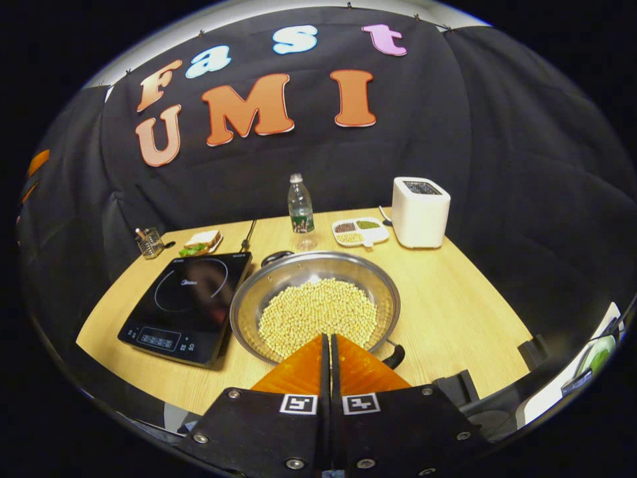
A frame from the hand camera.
In the comparison between the surface at (207, 105) and the surface at (477, 307), the closer to the camera is the surface at (477, 307).
Of the surface at (396, 332) and the surface at (314, 127), the one nearer the lens is the surface at (396, 332).
Taking depth into account, the surface at (207, 105) and the surface at (477, 307) are 103.4 cm apart.
The z-distance from the camera to the surface at (359, 227) is 61.7 cm.
In this image, the depth of the surface at (456, 228) is roughly 86.1 cm.
The surface at (456, 228) and the surface at (347, 380) sit about 102.3 cm from each other.
The distance between the camera and the surface at (347, 380) comes out to 8.0 cm.
